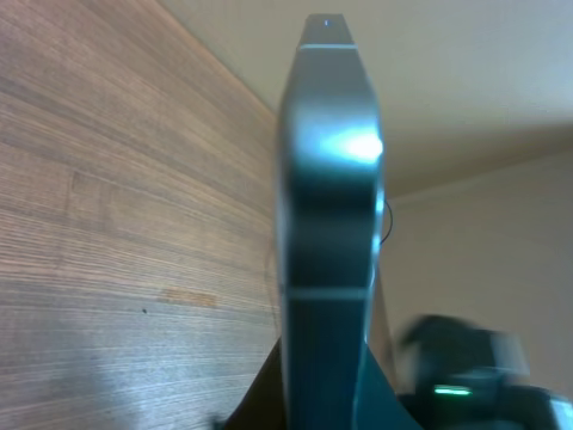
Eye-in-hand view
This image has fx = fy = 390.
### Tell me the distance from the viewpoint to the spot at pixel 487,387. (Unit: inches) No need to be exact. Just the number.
9

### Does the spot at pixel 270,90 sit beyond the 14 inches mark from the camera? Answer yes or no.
yes

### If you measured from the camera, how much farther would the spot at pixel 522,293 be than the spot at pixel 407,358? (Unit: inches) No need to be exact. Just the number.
27

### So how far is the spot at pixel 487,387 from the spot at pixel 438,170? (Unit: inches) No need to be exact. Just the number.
36

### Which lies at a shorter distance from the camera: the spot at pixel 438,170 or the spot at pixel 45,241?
spot at pixel 45,241

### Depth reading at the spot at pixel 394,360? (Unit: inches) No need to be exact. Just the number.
42

